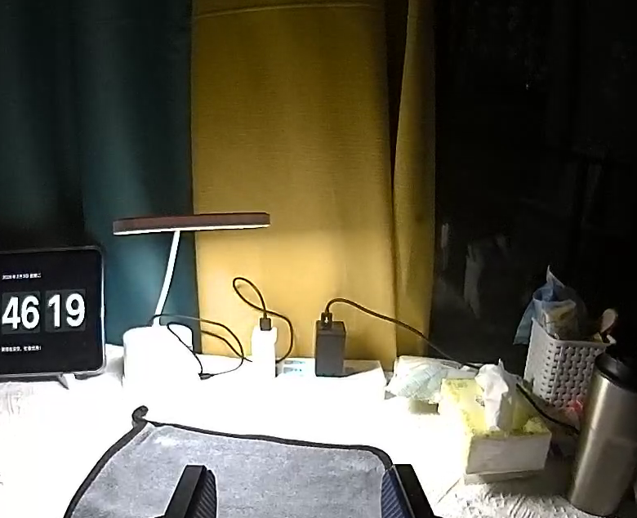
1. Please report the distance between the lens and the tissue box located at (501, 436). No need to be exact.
0.46 meters
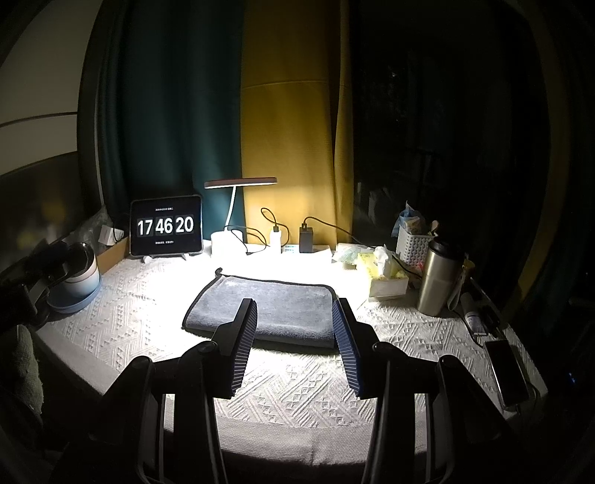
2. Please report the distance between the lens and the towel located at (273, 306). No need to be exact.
0.48 meters
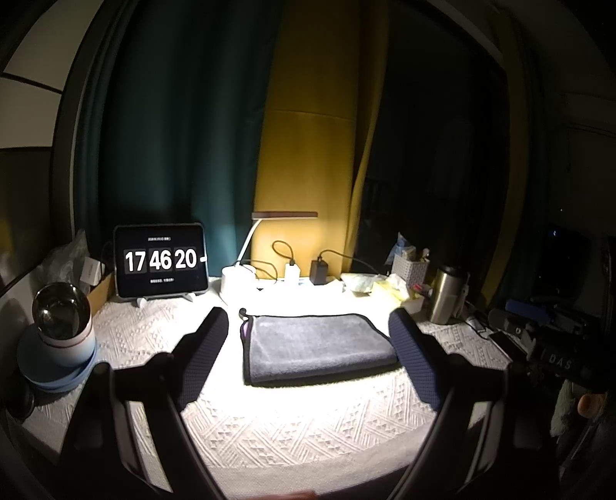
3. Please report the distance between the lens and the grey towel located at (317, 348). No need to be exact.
0.45 meters
